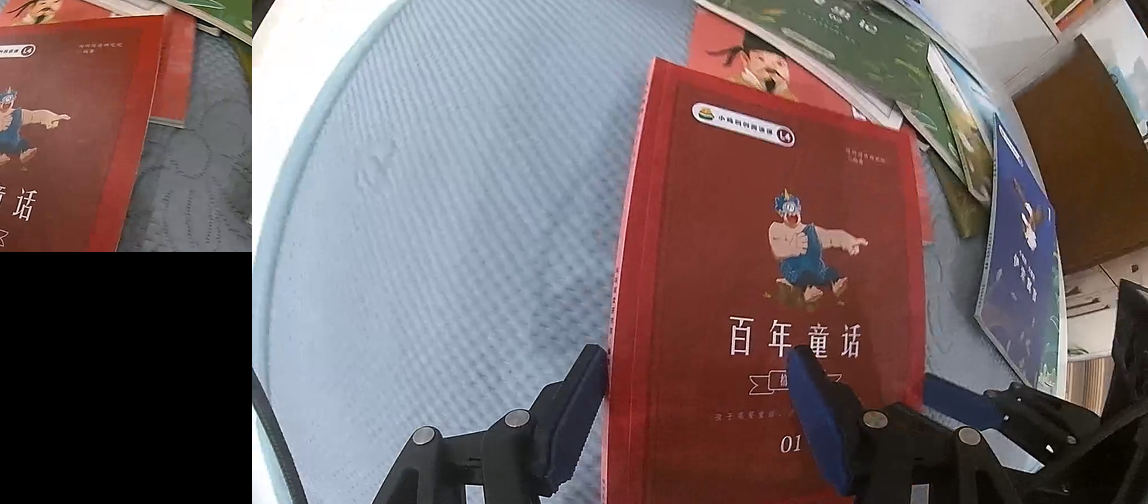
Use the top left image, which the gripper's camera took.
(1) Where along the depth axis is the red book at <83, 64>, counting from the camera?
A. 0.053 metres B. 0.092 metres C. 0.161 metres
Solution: C. 0.161 metres
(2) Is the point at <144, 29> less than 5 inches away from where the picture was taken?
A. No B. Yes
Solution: A. No
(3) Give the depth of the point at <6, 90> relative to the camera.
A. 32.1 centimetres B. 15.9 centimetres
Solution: B. 15.9 centimetres
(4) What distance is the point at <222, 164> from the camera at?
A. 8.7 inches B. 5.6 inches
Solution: B. 5.6 inches
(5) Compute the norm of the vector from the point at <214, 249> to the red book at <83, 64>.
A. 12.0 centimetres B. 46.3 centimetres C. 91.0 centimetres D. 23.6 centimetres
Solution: A. 12.0 centimetres
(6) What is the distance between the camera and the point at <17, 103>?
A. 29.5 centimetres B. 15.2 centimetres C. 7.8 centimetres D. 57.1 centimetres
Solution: B. 15.2 centimetres
